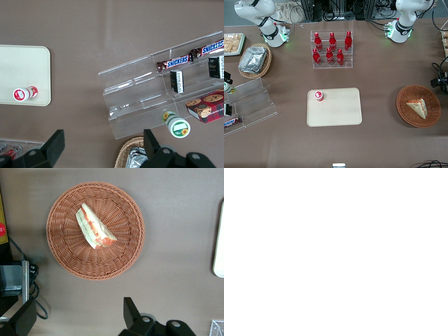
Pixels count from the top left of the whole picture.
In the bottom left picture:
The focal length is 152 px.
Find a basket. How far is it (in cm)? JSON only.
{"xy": [66, 248], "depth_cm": 50.9}
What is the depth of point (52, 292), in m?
0.578
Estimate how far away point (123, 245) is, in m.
0.493
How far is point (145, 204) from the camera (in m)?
0.472
